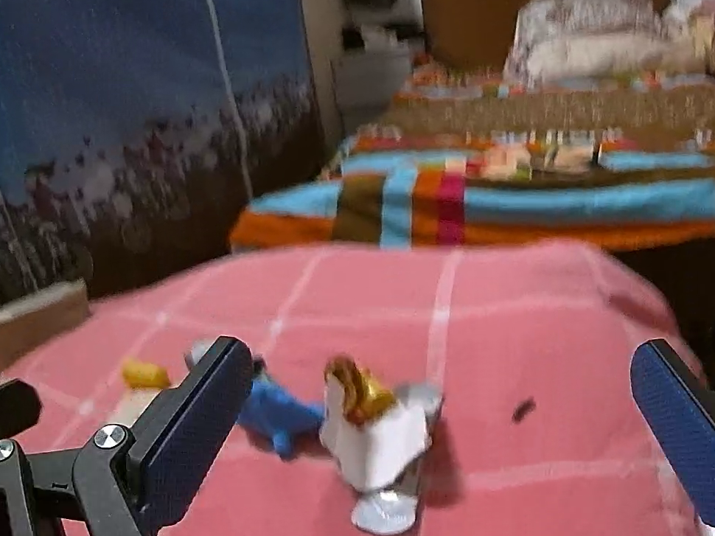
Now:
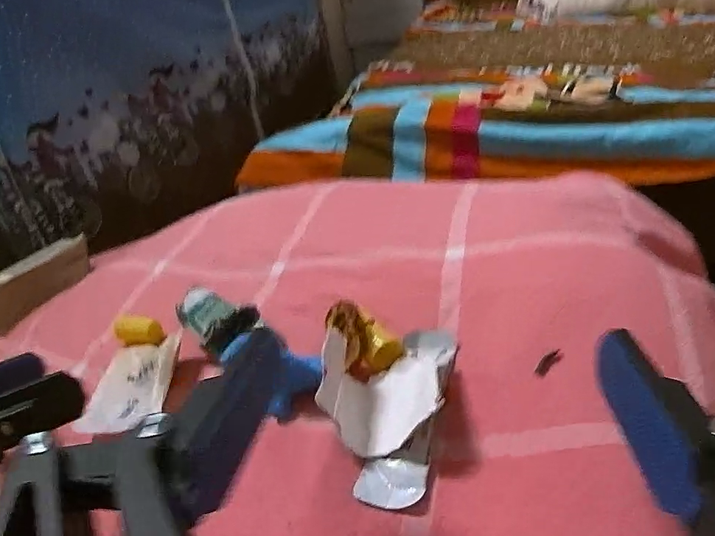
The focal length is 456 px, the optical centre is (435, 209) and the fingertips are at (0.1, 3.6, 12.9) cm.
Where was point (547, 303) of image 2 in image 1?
[525, 359]
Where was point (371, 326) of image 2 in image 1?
[366, 378]
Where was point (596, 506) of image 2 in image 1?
[576, 531]
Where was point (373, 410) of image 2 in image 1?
[368, 450]
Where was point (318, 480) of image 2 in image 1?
[319, 509]
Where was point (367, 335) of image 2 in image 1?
[362, 385]
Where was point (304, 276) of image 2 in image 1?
[303, 333]
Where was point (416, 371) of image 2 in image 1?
[406, 418]
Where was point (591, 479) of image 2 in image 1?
[570, 508]
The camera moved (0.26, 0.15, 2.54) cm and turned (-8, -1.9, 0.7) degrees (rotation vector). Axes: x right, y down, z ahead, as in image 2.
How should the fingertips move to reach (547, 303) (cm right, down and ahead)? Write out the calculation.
In image 1: (525, 359)
Lens distortion: too large to triangulate
Estimated depth ≈ 18.7 cm
Right of the camera ≈ 4.8 cm
Down from the camera ≈ 4.0 cm
Offset = (right, down, depth) - fingertips = (4.8, 4.0, 18.7) - (0.1, 3.6, 12.9) = (4.7, 0.4, 5.8) cm
Would the fingertips close on that exact spot? no
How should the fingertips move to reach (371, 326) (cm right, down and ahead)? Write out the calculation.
In image 1: (366, 378)
Lens distortion: too large to triangulate
Estimated depth ≈ 18.2 cm
Right of the camera ≈ -2.6 cm
Down from the camera ≈ 4.9 cm
Offset = (right, down, depth) - fingertips = (-2.6, 4.9, 18.2) - (0.1, 3.6, 12.9) = (-2.7, 1.3, 5.3) cm
Would the fingertips close on that exact spot? no
